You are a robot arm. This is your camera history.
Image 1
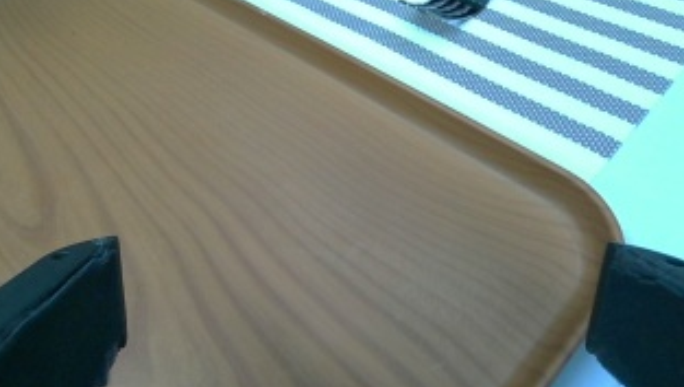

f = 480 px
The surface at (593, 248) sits six inches from the camera.
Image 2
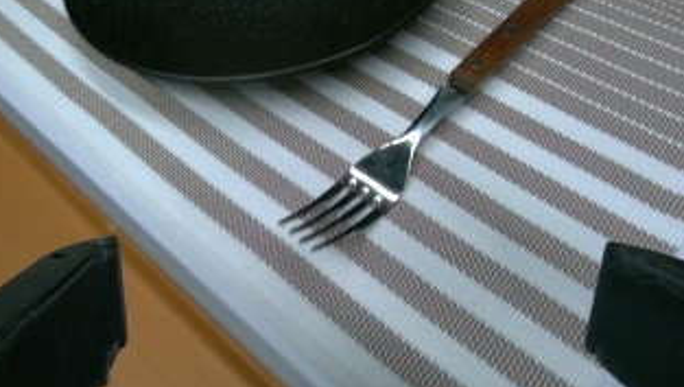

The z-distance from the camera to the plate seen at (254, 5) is ten inches.
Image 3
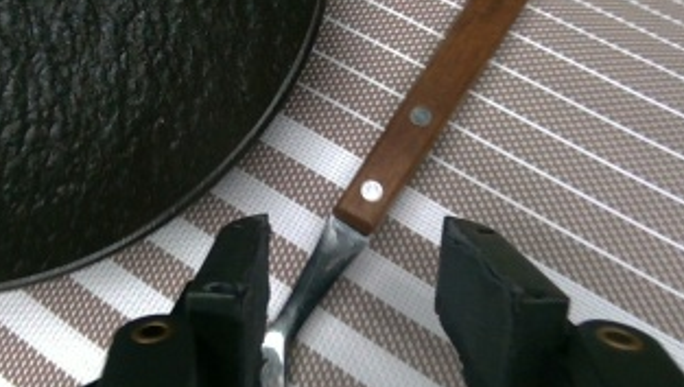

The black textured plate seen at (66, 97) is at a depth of six inches.
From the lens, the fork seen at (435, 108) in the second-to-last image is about eight inches away.
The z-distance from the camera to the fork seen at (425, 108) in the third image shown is six inches.
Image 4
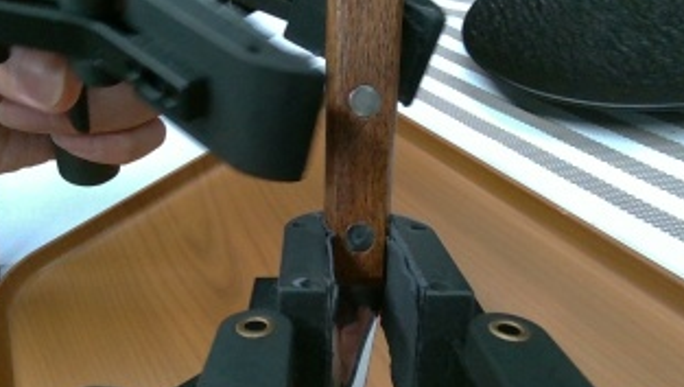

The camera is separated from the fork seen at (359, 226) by three inches.
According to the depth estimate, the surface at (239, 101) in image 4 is three inches from the camera.
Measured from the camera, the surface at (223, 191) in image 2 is eight inches away.
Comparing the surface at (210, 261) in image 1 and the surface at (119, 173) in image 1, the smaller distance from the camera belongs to the surface at (210, 261) in image 1.
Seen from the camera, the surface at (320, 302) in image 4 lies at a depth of three inches.
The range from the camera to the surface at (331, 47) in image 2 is eight inches.
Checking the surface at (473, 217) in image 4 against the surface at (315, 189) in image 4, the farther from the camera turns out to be the surface at (315, 189) in image 4.
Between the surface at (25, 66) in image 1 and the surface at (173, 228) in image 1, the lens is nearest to the surface at (173, 228) in image 1.
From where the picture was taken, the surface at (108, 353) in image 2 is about three inches away.
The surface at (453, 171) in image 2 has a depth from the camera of eight inches.
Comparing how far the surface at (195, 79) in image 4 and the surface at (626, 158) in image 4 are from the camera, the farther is the surface at (626, 158) in image 4.
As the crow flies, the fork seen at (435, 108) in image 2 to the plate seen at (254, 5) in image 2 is four inches.
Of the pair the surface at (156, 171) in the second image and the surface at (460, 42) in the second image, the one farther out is the surface at (460, 42) in the second image.
